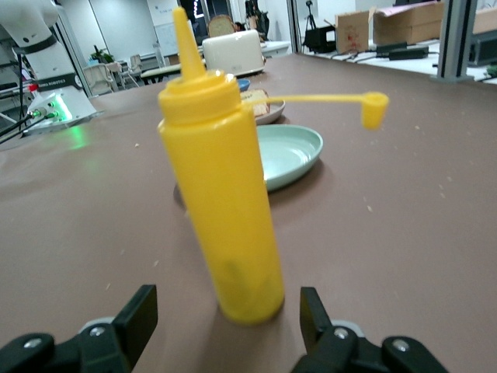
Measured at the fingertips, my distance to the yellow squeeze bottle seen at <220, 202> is 2.2 inches.
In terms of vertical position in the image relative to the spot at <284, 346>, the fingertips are further up.
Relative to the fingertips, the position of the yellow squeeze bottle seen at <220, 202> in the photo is higher.
